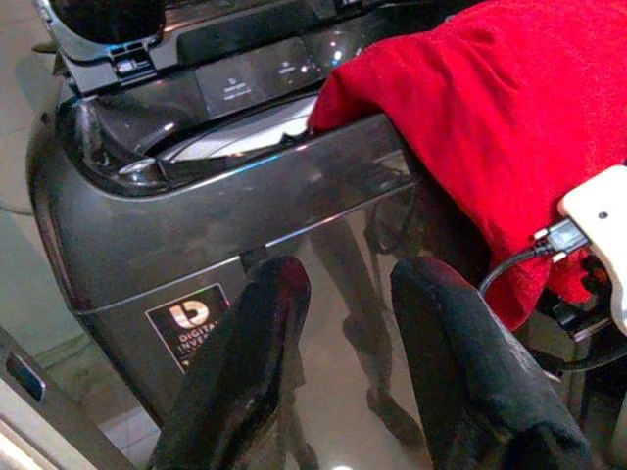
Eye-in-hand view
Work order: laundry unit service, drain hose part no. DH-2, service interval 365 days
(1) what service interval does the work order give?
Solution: The work order gives a service interval of 365 days.
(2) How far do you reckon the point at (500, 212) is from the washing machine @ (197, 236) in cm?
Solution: 19.0 cm
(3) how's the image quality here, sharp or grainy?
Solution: It's somewhat grainy and soft, with harsh contrast and strong colours.
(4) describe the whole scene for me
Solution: A dark top-loading washing machine with its lid open fills most of the view, and a red cloth is draped over its right side. Two black gripper fingers reach in from the bottom edge, and a white device with a cable plugged in is at the right edge.
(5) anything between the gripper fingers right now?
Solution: No, the two fingers are apart with nothing held between them.
